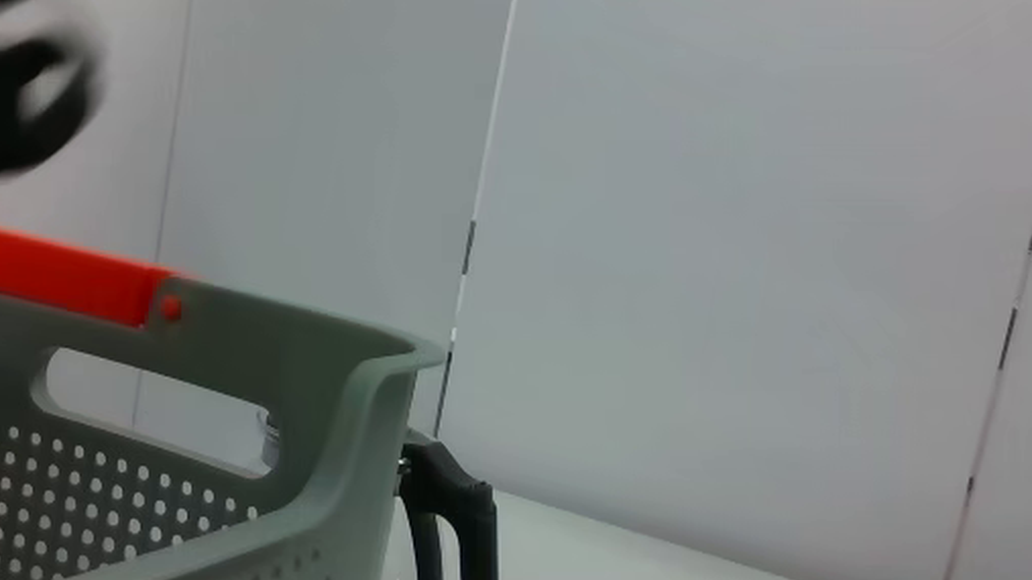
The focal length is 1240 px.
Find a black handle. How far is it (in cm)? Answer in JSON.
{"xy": [438, 487], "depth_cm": 55.4}
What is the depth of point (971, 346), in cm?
81.6
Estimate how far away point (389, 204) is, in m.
0.854
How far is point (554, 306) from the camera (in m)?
0.960
